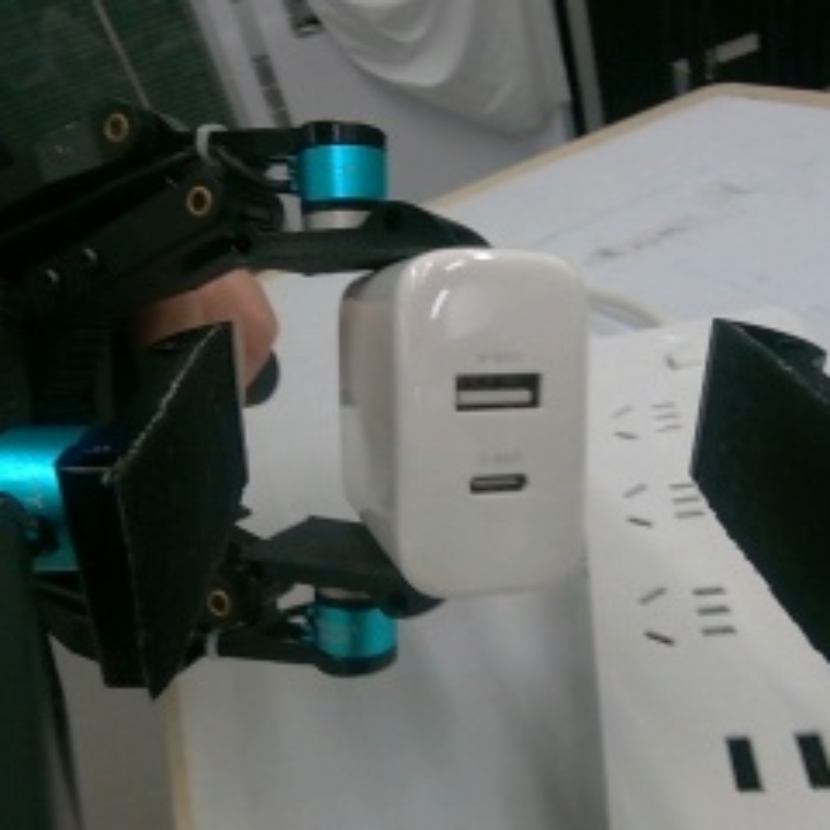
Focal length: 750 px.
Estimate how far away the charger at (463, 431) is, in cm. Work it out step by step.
Physical size ≈ 4.7 cm
Endpoints: (463, 250), (463, 593)
Size in the image = 593 − 250 = 343 px
Distance = focal length × physical size ÷ size in the image = 750 × 4.7 ÷ 343 = 10.3 cm
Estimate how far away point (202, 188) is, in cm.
12.6
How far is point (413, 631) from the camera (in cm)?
25.1
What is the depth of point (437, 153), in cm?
181.4
